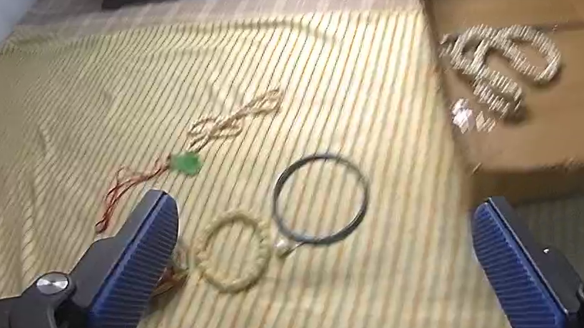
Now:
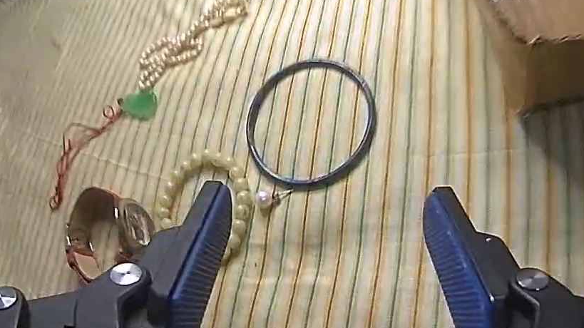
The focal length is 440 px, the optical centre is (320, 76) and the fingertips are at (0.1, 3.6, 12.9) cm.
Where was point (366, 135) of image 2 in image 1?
[360, 212]
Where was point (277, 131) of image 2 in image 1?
[296, 201]
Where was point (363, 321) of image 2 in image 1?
out of view
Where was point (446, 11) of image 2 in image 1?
[429, 132]
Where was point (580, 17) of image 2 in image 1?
[523, 148]
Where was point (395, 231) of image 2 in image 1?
[372, 278]
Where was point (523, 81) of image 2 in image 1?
[469, 192]
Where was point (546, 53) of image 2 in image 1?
[484, 177]
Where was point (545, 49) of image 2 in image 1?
[482, 174]
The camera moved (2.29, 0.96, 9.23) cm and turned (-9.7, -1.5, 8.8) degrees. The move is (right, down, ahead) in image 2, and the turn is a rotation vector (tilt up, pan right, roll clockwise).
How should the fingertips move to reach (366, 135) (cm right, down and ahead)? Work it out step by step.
In image 1: (360, 212)
Lens distortion: too large to triangulate
Depth ≈ 21.0 cm
Right of the camera = (x - centre x) · depth / focal length = (366 - 320) · 21.0 / 440 = 2.2 cm
Down from the camera = (y - centre y) · depth / focal length = (135 - 76) · 21.0 / 440 = 2.8 cm
Offset = (right, down, depth) - fingertips = (2.2, 2.8, 21.0) - (0.1, 3.6, 12.9) = (2.1, -0.8, 8.1) cm
Between the fingers? no
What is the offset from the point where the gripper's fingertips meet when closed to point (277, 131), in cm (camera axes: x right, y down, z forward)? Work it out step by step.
In image 1: (296, 201)
Lens distortion: small
Corrected for the turn = (296, 201) rotated by (9.7, 1.5, -8.8) degrees = (321, 125)
Shift in x = 321 - 277 = 44 px
Pixels from centre = 321 - 320 = 1 px
Depth = (focal length · move right - pixels from centre · move ahead) / shift = (440 · 2.29 - 1 · 9.23) / 44 = (1007.6 - 9.23) / 44 = 998.37 / 44 = 22.7 cm
Right of the camera = (x - centre x) · depth / focal length = (277 - 320) · 22.7 / 440 = -2.2 cm
Down from the camera = (y - centre y) · depth / focal length = (131 - 76) · 22.7 / 440 = 2.8 cm
Offset = (right, down, depth) - fingertips = (-2.2, 2.8, 22.7) - (0.1, 3.6, 12.9) = (-2.3, -0.8, 9.8) cm
Between the fingers? no
